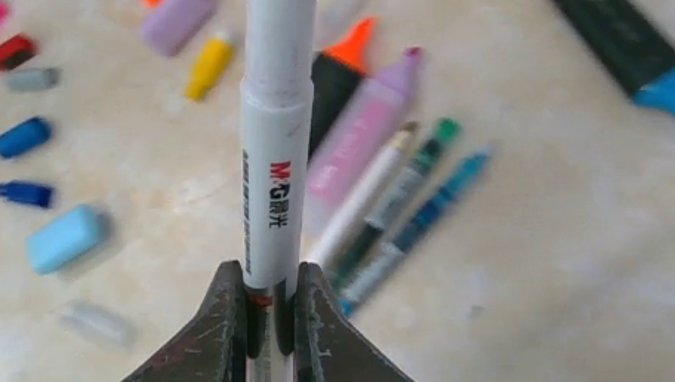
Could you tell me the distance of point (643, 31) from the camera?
0.273m

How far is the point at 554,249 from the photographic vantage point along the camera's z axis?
276 mm

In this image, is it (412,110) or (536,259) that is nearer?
(536,259)

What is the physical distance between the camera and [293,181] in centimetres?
10.3

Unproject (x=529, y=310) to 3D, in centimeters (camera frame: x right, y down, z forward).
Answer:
(7.9, 5.0, 27.2)

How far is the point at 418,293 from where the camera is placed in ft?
0.940

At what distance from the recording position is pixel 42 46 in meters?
0.385

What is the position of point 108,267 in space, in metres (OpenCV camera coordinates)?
(-0.122, 0.041, 0.333)

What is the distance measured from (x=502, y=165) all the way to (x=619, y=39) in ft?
0.231

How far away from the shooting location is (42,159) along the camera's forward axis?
36.3cm

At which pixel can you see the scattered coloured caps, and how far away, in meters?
(65, 237), 0.325 meters

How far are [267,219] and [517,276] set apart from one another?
193mm

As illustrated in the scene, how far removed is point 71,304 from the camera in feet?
1.082

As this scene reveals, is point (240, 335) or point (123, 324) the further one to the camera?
point (123, 324)

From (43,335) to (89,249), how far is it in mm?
52

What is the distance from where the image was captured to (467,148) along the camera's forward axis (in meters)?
0.296

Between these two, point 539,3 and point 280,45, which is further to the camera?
point 539,3

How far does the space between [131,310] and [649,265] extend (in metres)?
0.240
